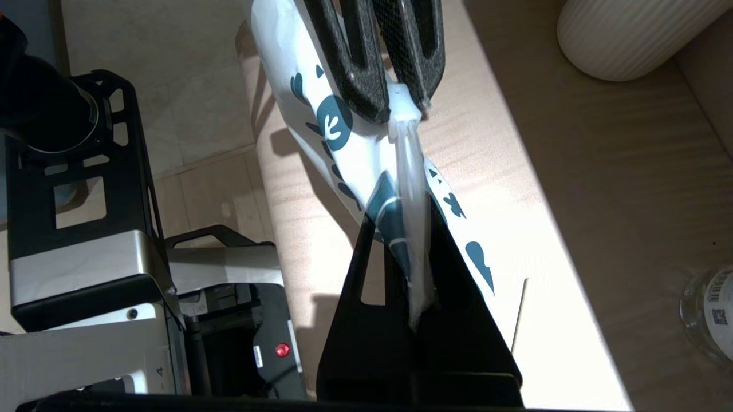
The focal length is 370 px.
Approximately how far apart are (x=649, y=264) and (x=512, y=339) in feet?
0.380

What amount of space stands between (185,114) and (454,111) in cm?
116.9

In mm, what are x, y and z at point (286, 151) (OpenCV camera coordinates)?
(-69, -46, 303)

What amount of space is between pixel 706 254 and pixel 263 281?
28.12 inches

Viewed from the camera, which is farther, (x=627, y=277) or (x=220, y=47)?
(x=220, y=47)

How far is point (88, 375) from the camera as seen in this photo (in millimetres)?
284

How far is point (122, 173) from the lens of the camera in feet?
1.462

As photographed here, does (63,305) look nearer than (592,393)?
No

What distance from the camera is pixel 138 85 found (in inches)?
50.16

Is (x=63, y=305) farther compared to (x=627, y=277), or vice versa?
(x=63, y=305)

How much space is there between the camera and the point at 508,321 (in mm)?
258

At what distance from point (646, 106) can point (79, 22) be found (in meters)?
1.838

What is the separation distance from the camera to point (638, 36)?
0.258 meters

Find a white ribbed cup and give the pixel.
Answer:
(624, 35)

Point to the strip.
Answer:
(414, 206)

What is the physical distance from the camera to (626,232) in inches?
10.72

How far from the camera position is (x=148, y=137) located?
1.206 m

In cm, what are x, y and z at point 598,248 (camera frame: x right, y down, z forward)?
(16.8, 3.0, 27.0)

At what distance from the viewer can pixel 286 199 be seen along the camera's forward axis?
11.45 inches
